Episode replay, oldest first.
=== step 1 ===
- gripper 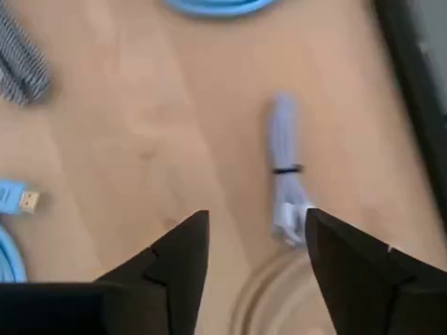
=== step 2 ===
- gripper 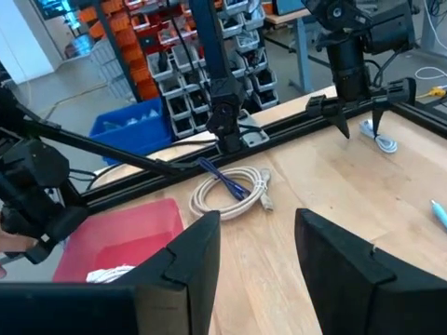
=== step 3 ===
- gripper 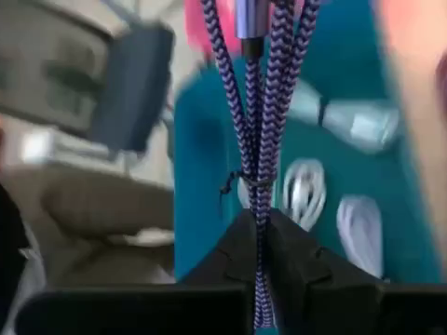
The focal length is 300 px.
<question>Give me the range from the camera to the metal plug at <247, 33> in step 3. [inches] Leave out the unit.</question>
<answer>2.8</answer>
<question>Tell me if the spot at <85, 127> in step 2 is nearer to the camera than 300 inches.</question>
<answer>Yes.</answer>
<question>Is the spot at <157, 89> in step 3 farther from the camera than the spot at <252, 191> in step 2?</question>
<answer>Yes.</answer>
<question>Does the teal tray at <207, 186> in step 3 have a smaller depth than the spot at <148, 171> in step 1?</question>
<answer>No.</answer>
